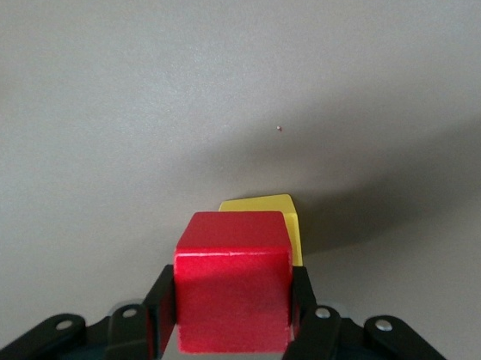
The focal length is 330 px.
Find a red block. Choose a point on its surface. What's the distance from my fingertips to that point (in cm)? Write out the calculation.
Where the fingertips would meet: pixel (234, 283), depth ≈ 16.4 cm
Red block: pixel (232, 280), depth ≈ 13.6 cm
Forward = object depth − fingertip depth = 13.6 − 16.4 = -2.8 cm
Right of the fingertips ≈ 0.1 cm
Down from the fingertips ≈ -1.2 cm
Distance = √(forward² + right² + down²) = √((-2.8)² + 0.1² + (-1.2)²) = 3.0 cm
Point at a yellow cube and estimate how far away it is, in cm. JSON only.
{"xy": [268, 204], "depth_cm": 21.8}
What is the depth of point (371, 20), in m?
0.21
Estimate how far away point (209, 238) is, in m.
0.14
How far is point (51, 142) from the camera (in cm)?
22.7
